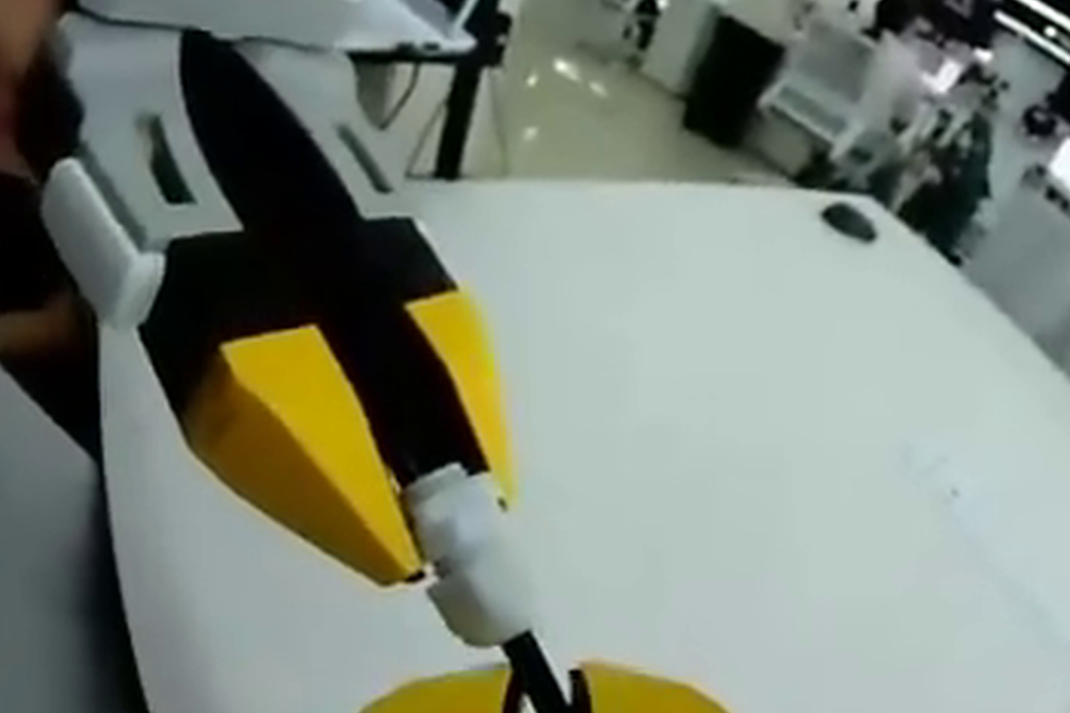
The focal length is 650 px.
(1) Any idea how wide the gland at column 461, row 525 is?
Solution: Approx. 0.015m
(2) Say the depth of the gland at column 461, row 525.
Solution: Approx. 0.104m
